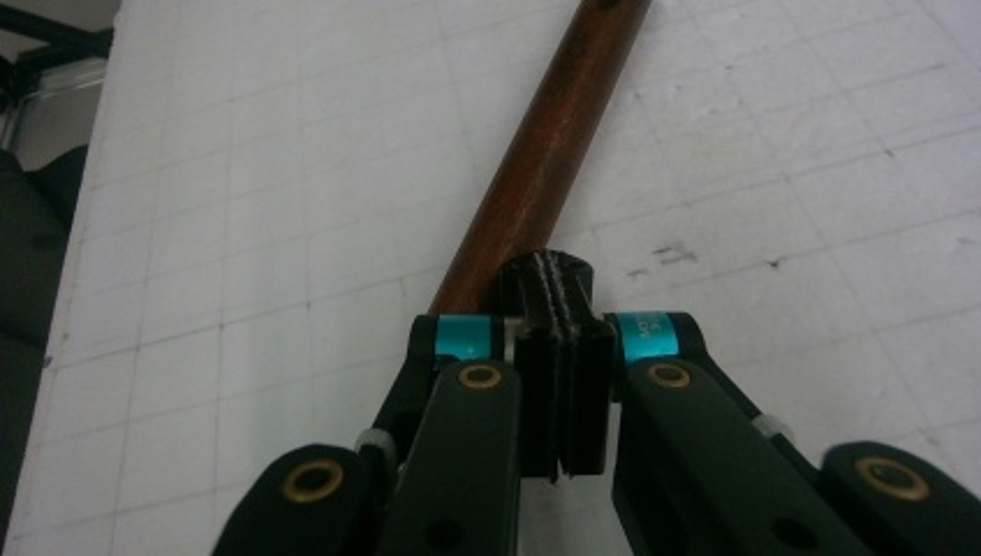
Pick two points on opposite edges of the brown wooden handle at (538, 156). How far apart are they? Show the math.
Real size ~ 1.4 cm
Opposite edges: (513, 143), (575, 175)
Size in pixels = sqrt((575 - 513)**2 + (175 - 143)**2) = 70 px
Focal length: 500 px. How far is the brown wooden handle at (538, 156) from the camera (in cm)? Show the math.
Depth = focal length * real size / size in pixels = 500 * 1.4 / 70 = 10.0 cm
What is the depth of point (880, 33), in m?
0.13
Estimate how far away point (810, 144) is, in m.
0.12
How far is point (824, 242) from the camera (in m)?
0.11
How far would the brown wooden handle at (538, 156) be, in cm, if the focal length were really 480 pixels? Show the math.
Depth = focal length * real size / size in pixels = 480 * 1.4 / 70 = 9.6 cm
